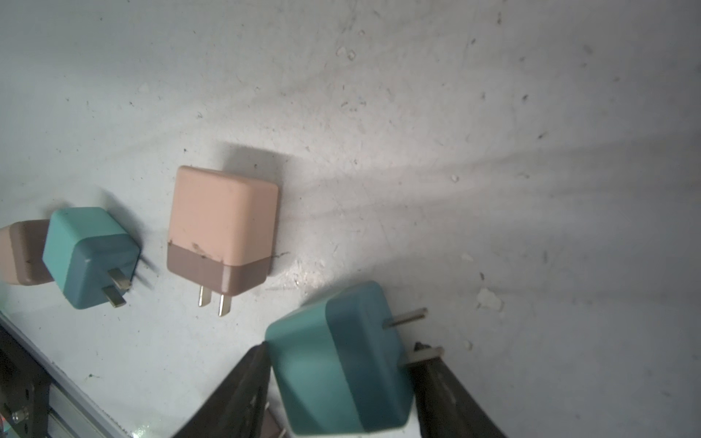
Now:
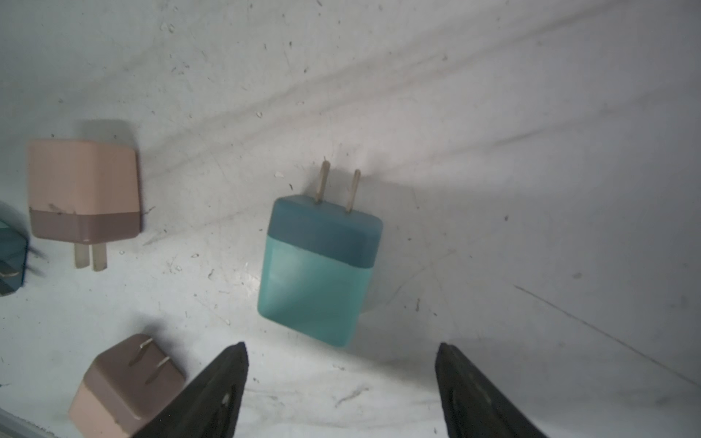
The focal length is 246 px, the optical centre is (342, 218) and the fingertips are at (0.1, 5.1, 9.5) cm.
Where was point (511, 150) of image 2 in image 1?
out of view
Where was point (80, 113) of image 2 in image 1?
[219, 133]
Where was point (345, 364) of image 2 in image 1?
out of view
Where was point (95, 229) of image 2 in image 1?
[237, 281]
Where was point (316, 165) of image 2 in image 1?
[528, 260]
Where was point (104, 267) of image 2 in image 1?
[227, 311]
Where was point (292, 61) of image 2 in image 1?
[522, 121]
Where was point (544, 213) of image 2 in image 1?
out of view
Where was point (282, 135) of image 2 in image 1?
[484, 210]
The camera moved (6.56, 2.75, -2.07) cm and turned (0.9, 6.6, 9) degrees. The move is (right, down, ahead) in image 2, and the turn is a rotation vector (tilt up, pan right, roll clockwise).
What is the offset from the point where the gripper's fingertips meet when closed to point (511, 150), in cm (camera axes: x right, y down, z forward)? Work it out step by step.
In image 1: out of view, so can't triangulate
Depth by eye ≈ 9.3 cm
Right of the camera ≈ 6.5 cm
Down from the camera ≈ -2.4 cm
From the fingertips = (right, down, depth) - fingertips = (6.5, -2.4, 9.3) - (0.1, 5.1, 9.5) = (6.4, -7.5, -0.2) cm
Between the fingers? no
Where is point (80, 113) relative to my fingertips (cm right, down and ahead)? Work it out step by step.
In image 1: (219, 133)
Lens distortion: small
Corrected for the turn = (219, 133) rotated by (-0.9, -6.6, -9) degrees = (169, 155)
Parallax in x = 169 - 80 = 89 px
Pixels from centre = 169 - 342 = -173 px
Depth = (focal length × move right - pixels from centre × move ahead) / parallax = (246 × 6.56 - (-173) × (-2.07)) / 89 = (1613.76 - 358.11) / 89 = 1255.65 / 89 = 14.1 cm
Right of the camera ≈ -15.1 cm
Down from the camera ≈ -5.6 cm
From the fingertips = (right, down, depth) - fingertips = (-15.1, -5.6, 14.1) - (0.1, 5.1, 9.5) = (-15.2, -10.7, 4.6) cm
Between the fingers? no
